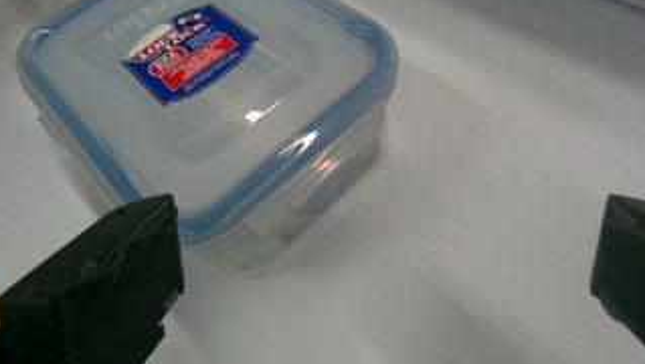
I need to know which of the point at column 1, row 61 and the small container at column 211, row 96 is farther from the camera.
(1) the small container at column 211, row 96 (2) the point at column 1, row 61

2

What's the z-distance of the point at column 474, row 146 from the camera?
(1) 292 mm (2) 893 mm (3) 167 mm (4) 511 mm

3

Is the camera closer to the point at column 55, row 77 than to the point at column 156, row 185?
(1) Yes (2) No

2

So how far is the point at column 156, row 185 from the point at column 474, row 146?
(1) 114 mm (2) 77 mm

1

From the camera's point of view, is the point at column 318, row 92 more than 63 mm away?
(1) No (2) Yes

2

